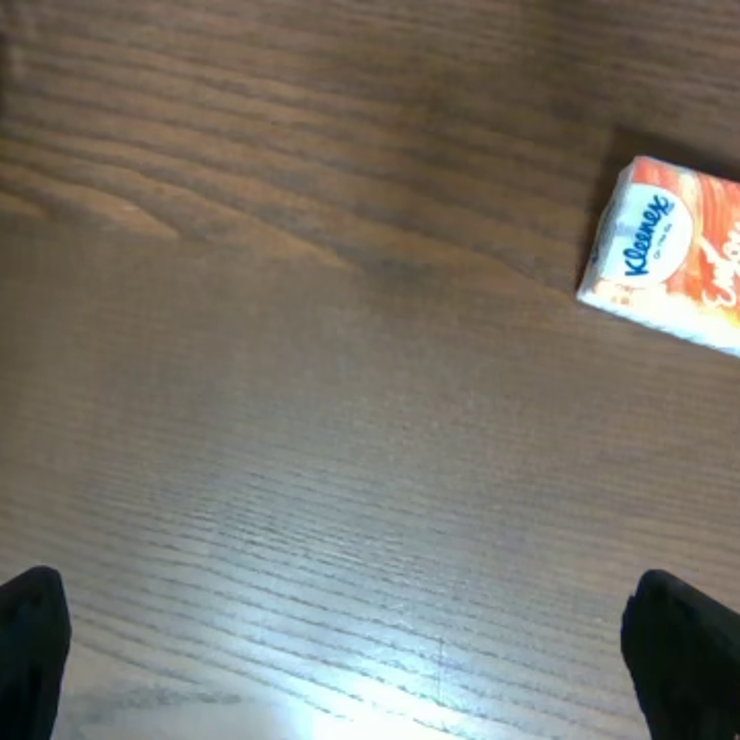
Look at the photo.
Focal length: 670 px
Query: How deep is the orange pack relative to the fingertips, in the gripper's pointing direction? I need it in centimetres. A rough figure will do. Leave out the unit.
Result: 15
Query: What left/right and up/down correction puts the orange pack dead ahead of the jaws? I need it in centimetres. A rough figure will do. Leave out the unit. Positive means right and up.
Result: (+13, +1)
